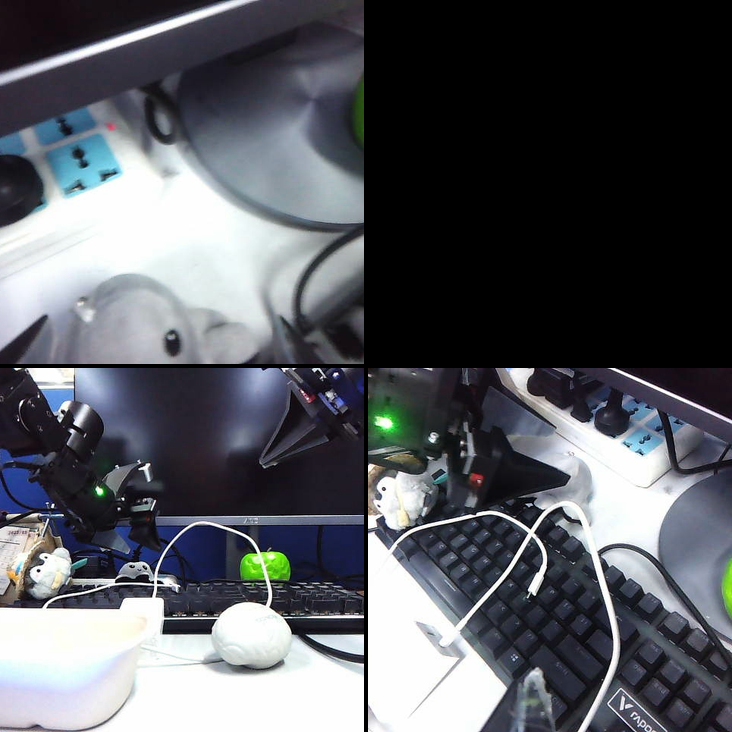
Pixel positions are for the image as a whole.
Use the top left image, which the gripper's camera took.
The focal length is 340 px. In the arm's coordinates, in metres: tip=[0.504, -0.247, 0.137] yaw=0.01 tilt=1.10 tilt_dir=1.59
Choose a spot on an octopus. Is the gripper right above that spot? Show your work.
Octopus: at (146, 326)
Going straight down, the gripper lands at: (169, 342)
Gap right in the image ≈ -0.008 m
Gap up in the image ≈ 0.005 m
Image right, in the arm's axes = (cos(yaw), sin(yaw)) = (cos(0.01), sin(0.01)) = (1.000, 0.010)
Image up, in the arm's axes = (-sin(yaw), cos(yaw)) = (-0.010, 1.000)
Move = gap right × image right + gap up × image up = -0.008 × (1.000, 0.010) + 0.005 × (-0.010, 1.000) = (-0.008, 0.005) m
Target = tip + move = (0.504, -0.247) + (-0.008, 0.005) = (0.496, -0.242) m
Distance to move = √((-0.008)² + 0.005²) = 0.009 m
Lined up (within 0.02 m)? 0.009 < 0.02, so yes
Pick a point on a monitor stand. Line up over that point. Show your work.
Monitor stand: at (287, 151)
Going straight down, the gripper lands at: (169, 342)
Gap right in the image ≈ 0.068 m
Gap up in the image ≈ 0.126 m
Image right, in the arm's axes = (cos(yaw), sin(yaw)) = (cos(0.01), sin(0.01)) = (1.000, 0.010)
Image up, in the arm's axes = (-sin(yaw), cos(yaw)) = (-0.010, 1.000)
Move = gap right × image right + gap up × image up = 0.068 × (1.000, 0.010) + 0.126 × (-0.010, 1.000) = (0.067, 0.127) m
Target = tip + move = (0.504, -0.247) + (0.067, 0.127) = (0.571, -0.120) m
Distance to move = √(0.067² + 0.127²) = 0.144 m
Lined up already (within 0.02 m)? 0.144 ≥ 0.02, so no
